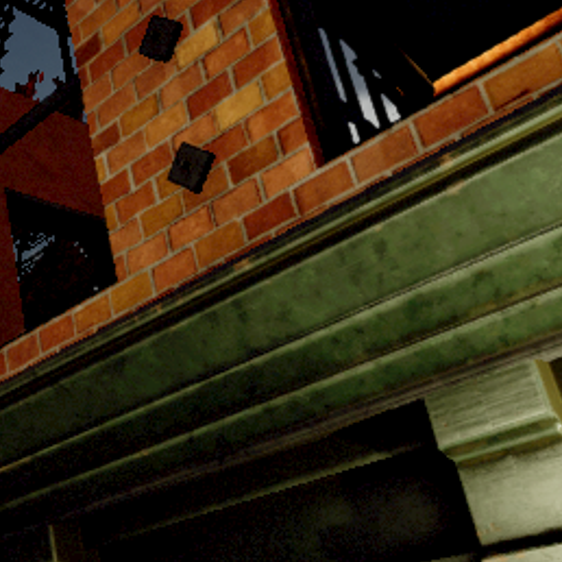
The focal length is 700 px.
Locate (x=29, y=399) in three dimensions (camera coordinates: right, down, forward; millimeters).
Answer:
(-683, 328, 1896)

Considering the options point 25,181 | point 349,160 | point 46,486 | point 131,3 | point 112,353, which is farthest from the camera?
point 25,181

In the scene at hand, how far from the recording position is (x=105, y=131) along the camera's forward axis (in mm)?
2435

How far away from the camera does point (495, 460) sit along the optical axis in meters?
1.43

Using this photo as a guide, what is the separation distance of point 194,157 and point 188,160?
0.03 m

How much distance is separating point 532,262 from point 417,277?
0.22 metres

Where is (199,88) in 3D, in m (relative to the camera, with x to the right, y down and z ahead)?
(-0.25, -0.59, 2.21)

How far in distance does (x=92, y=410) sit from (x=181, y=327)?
0.41 meters

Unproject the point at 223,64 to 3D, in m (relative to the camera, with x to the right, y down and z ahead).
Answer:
(-0.17, -0.65, 2.17)

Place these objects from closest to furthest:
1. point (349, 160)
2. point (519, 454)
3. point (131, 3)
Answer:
1. point (519, 454)
2. point (349, 160)
3. point (131, 3)

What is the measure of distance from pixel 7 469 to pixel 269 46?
1.46 metres

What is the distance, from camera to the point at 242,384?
164 cm

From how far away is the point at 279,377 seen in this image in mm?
1598

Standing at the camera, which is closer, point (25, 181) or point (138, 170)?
point (138, 170)

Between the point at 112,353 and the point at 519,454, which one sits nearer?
the point at 519,454

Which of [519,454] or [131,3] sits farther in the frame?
[131,3]

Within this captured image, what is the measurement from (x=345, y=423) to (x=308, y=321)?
26 centimetres

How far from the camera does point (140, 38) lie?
2406mm

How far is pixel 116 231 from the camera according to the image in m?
2.33

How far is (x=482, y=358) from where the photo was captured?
1.41 m

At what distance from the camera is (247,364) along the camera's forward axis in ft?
5.29

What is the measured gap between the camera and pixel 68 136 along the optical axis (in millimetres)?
5849

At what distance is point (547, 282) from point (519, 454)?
37cm
